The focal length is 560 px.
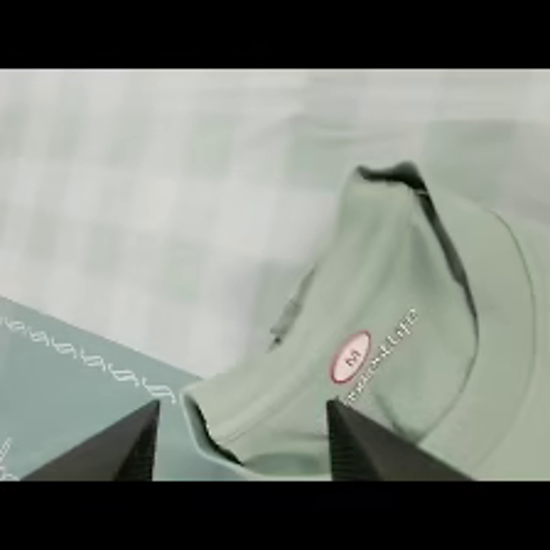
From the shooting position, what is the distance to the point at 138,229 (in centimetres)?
39.3

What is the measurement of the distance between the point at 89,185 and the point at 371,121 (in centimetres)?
22.7

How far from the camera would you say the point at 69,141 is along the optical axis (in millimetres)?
438

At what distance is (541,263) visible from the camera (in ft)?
0.789

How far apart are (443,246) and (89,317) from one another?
0.261m

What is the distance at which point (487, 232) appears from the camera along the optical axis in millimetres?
252

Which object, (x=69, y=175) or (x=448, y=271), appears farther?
(x=69, y=175)

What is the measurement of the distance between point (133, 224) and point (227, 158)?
3.50 inches

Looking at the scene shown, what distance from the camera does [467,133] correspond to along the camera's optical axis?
0.845ft

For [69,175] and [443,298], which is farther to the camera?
[69,175]

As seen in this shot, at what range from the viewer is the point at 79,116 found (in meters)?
0.432

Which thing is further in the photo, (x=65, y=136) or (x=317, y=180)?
(x=65, y=136)

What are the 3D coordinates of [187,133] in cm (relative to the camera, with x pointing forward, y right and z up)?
(37.0, -3.4, 11.3)

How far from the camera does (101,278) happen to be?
41.4 cm

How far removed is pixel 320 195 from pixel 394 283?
6.5 cm

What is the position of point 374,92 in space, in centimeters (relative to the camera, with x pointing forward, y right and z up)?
(29.1, 7.0, 11.0)

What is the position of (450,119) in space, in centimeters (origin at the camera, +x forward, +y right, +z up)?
(26.3, 9.9, 8.7)

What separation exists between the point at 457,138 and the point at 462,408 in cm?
12.4

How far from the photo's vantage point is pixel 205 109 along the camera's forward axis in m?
0.362

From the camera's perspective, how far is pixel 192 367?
0.354 meters

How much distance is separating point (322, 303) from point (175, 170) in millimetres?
150
